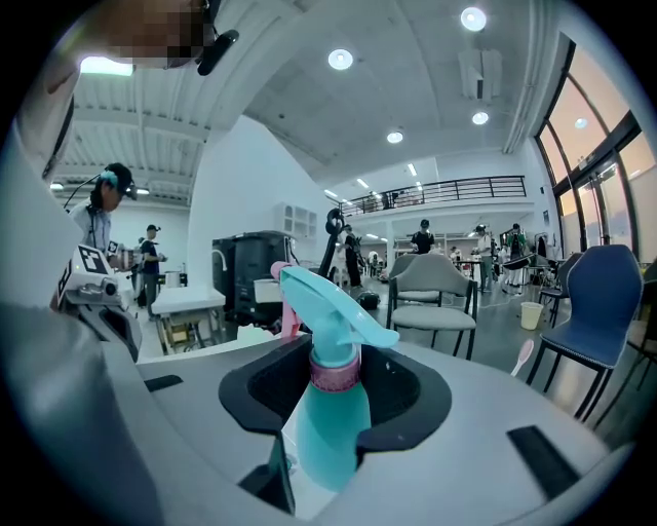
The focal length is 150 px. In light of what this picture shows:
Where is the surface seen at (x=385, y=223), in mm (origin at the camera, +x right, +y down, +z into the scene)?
(2026, -1492, 5915)

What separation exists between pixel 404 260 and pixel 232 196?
7.897 feet

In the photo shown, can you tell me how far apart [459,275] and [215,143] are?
105.69 inches

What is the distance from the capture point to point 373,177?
6.586 meters

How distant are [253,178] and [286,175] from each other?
0.923 m

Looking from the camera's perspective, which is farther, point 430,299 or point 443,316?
point 430,299

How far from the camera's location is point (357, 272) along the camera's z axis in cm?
423.6

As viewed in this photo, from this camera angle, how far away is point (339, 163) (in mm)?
6401

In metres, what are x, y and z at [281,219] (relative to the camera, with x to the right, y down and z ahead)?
(-1.014, -0.797, 2.829)

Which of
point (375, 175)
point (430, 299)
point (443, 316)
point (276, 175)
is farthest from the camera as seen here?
point (375, 175)

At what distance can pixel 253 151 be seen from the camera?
2.241 meters

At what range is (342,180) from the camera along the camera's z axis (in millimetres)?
6463

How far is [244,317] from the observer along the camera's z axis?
58.31 inches

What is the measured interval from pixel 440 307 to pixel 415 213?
518.1cm

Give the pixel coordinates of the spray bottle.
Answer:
[325, 425]

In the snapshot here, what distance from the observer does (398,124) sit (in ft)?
13.442

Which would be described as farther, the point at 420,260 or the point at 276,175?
the point at 276,175

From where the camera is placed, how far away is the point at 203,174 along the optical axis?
1264mm
